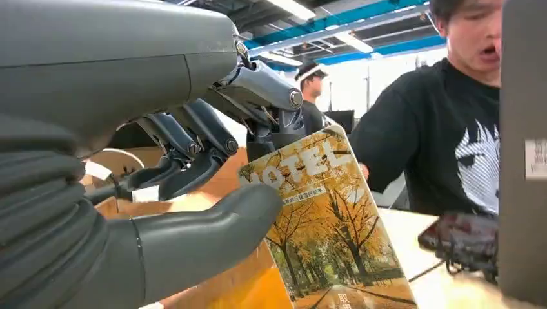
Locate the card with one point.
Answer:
(326, 225)

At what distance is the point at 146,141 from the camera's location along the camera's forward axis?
37.17 inches
